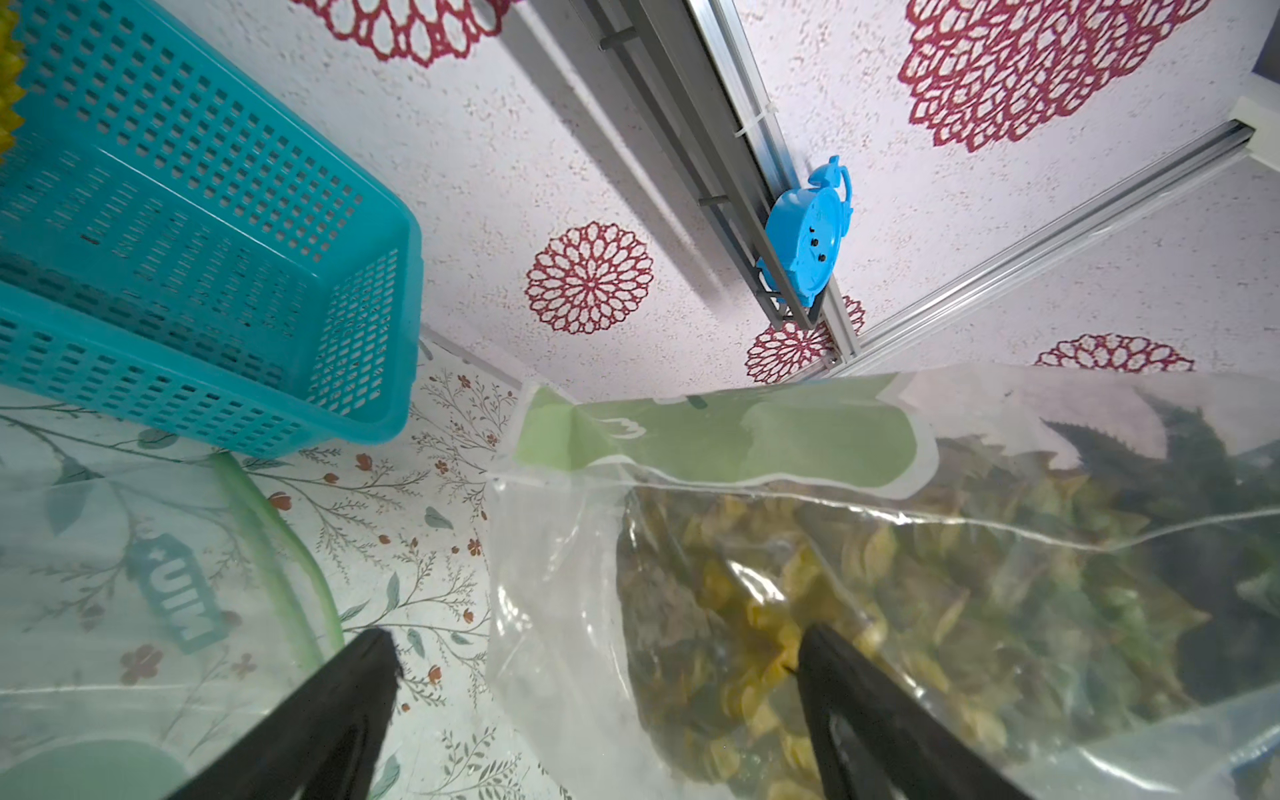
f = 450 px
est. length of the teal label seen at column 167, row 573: 6.3 cm
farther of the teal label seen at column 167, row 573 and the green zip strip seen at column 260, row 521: The green zip strip
